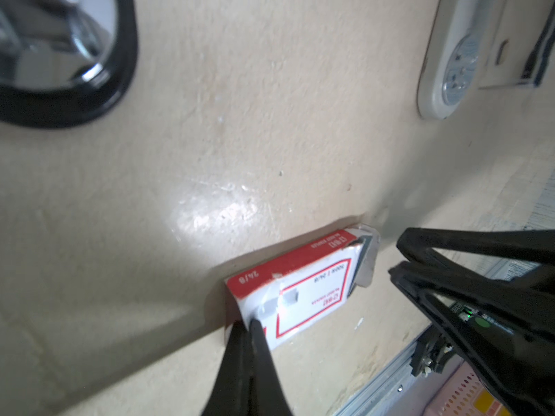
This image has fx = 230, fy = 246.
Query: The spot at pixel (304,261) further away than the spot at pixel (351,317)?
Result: No
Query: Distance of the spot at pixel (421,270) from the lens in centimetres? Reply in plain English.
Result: The distance between the lens and the spot at pixel (421,270) is 13 centimetres.
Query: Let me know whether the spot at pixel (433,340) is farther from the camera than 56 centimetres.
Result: No
